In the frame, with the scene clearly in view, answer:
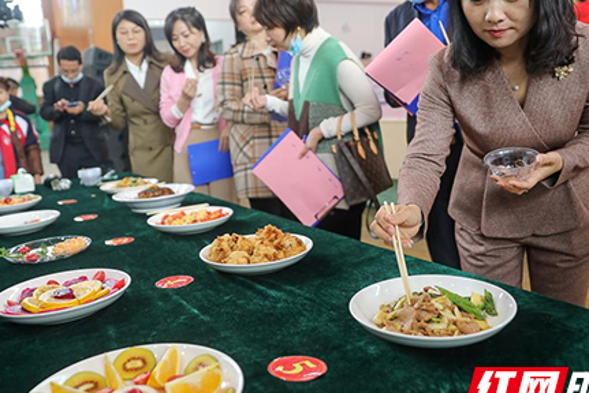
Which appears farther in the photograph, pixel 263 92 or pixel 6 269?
pixel 263 92

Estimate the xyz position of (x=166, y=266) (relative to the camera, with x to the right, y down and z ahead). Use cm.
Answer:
(-30, 16, 126)

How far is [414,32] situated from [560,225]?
77cm

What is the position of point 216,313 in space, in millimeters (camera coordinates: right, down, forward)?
(-139, 210, 965)

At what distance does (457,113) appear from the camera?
1.19 meters

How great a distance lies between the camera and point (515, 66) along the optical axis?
1.14 meters

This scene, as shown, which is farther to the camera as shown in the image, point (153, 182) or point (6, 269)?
point (153, 182)

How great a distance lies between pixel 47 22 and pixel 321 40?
9.23 metres

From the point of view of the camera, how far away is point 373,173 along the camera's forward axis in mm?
1884

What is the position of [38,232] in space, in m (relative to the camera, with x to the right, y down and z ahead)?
(-0.81, 0.11, 1.72)

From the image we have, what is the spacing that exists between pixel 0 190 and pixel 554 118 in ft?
7.53

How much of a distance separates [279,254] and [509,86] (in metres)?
0.61

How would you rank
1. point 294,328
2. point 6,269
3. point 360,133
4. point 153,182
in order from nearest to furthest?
point 294,328 → point 6,269 → point 360,133 → point 153,182

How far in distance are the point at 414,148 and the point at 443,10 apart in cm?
69

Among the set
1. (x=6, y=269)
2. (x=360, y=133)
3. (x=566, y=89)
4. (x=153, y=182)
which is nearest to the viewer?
(x=566, y=89)

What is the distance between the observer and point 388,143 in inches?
163

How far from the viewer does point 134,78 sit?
9.69 feet

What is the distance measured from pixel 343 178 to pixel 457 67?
759 millimetres

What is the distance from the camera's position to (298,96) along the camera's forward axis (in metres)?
2.01

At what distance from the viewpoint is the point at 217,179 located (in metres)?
2.75

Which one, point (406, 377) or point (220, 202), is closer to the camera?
point (406, 377)

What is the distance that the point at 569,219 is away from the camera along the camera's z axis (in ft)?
3.69

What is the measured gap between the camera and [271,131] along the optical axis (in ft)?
8.24
